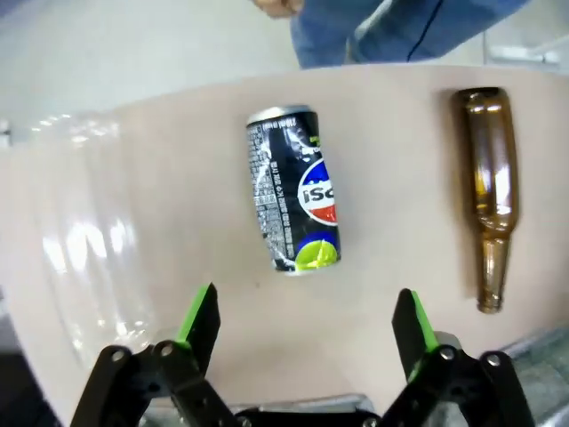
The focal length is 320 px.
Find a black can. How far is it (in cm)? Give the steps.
Position in the image: (293, 191)
Edge pixels: (274, 108), (309, 269)
Apparent span = sqrt((309 - 274)^2 + (269 - 108)^2) = 165 px
Physical span ≈ 11.3 cm
Depth = focal length * physical span / apparent span = 320 * 11.3 / 165 = 21.9 cm
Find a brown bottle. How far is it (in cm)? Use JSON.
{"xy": [484, 106], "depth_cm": 20.3}
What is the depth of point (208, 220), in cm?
26.5
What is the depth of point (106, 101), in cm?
102.6
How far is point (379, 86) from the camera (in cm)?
24.7
